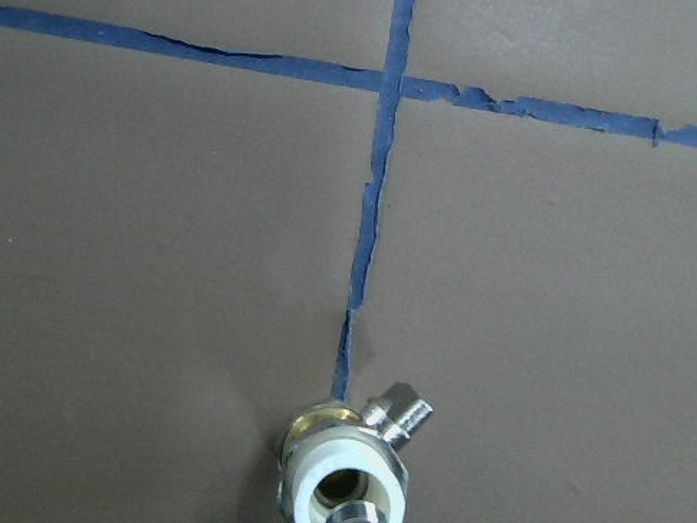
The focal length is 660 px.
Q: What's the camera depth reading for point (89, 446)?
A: 28.7 cm
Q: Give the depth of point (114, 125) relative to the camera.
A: 29.5 cm
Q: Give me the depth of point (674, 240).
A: 31.6 cm
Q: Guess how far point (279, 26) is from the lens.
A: 30.4 cm
